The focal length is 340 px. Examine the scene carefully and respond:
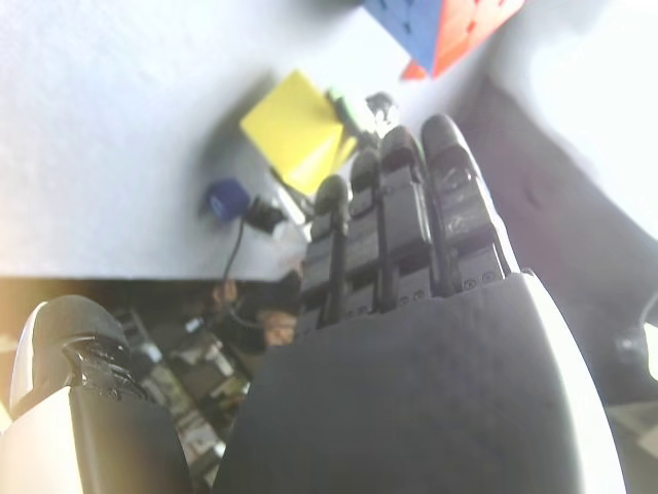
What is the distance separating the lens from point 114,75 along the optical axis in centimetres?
20.9

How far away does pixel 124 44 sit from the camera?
199 millimetres

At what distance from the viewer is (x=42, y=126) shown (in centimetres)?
20.0

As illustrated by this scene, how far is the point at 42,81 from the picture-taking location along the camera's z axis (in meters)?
0.18

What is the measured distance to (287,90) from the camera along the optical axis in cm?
29.6

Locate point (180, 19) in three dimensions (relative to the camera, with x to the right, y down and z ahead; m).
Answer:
(-0.108, -0.154, 0.211)

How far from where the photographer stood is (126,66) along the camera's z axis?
0.690ft

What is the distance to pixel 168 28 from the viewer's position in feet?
0.69

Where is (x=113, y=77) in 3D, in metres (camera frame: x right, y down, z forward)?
(-0.150, -0.116, 0.210)

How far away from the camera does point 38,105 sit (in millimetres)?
190

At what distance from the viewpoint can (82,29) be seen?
0.580 feet

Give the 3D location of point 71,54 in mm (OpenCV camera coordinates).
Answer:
(-155, -115, 182)
